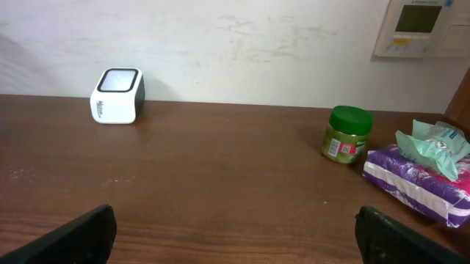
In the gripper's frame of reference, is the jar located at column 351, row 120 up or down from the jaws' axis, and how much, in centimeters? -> Down: 7.0 centimeters.
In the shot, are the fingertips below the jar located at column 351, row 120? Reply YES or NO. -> YES.
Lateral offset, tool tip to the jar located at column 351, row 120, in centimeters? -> Right: 18.6 centimeters.
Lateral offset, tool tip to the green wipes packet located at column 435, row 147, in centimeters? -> Right: 25.6 centimeters.
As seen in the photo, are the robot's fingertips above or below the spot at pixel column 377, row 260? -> Above.
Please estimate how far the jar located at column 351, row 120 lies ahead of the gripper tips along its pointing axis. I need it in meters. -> 0.279 meters.
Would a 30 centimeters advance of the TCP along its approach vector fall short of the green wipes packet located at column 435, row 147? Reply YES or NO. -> NO.
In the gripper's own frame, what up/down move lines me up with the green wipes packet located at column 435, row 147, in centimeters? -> Down: 7.3 centimeters.
